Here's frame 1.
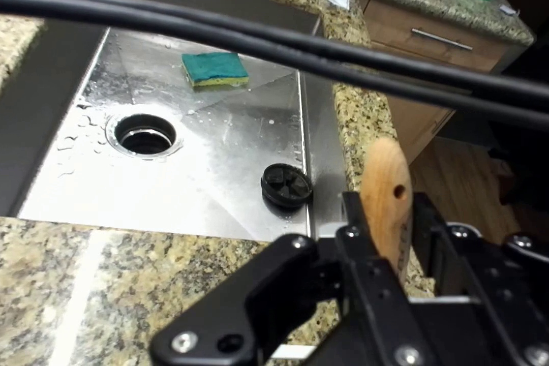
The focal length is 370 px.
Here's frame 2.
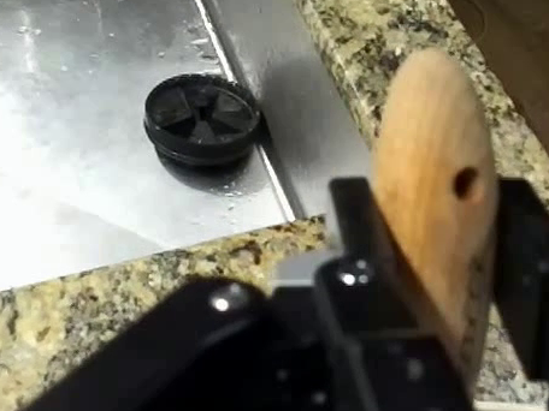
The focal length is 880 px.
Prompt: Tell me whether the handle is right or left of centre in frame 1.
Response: right

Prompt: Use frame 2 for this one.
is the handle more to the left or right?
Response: right

